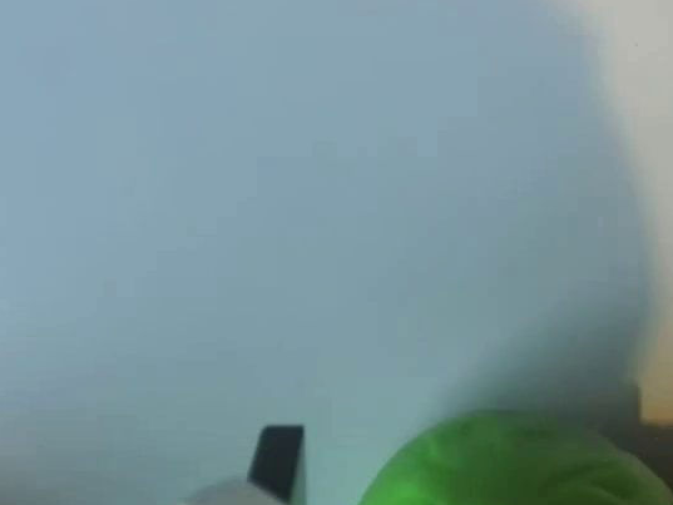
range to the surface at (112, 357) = 20.6 centimetres.
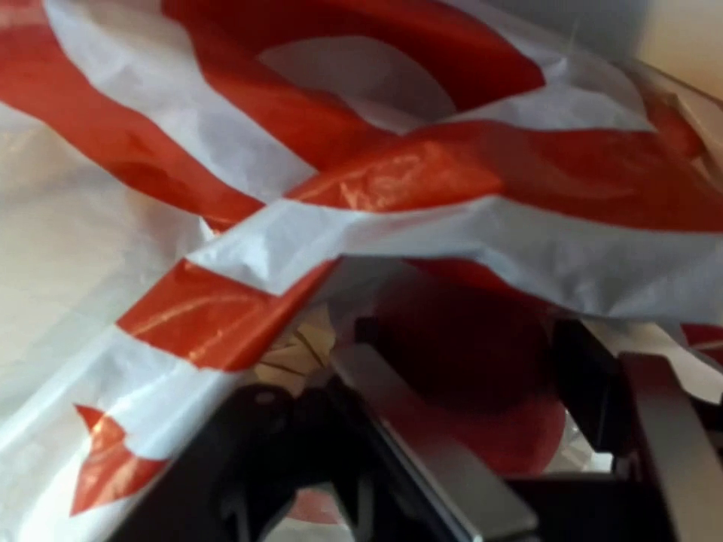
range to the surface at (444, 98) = 14.8 centimetres.
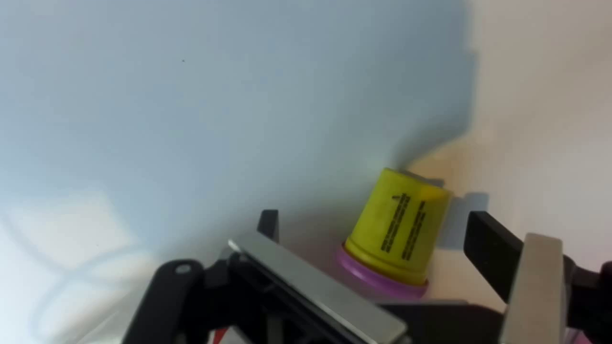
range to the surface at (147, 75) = 17.9 centimetres.
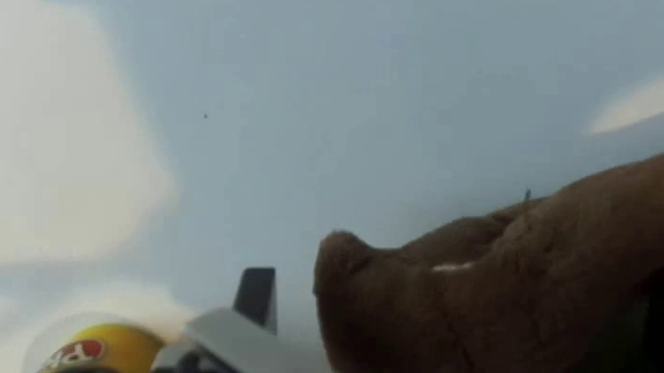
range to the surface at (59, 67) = 18.1 centimetres.
